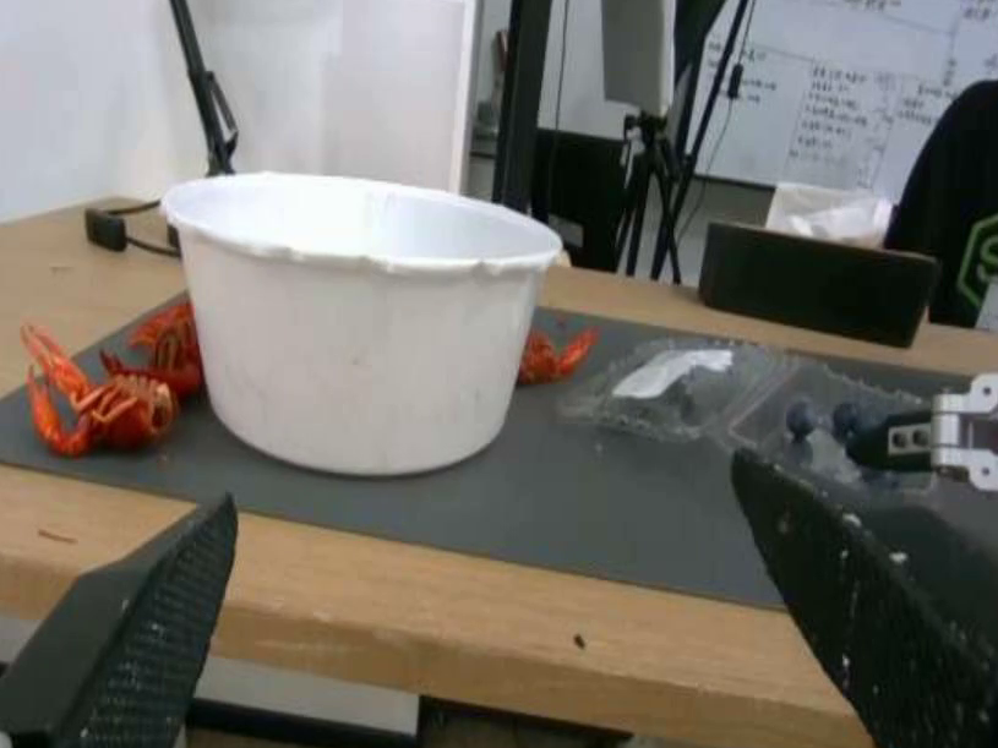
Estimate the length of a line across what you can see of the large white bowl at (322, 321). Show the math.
True size ≈ 17.3 cm
Edge pixels: (194, 302), (521, 351)
Apparent size = √((521 - 194)² + (351 - 302)²) = 331 px
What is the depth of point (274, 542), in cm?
26.5
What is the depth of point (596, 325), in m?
0.604
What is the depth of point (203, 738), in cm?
111.1
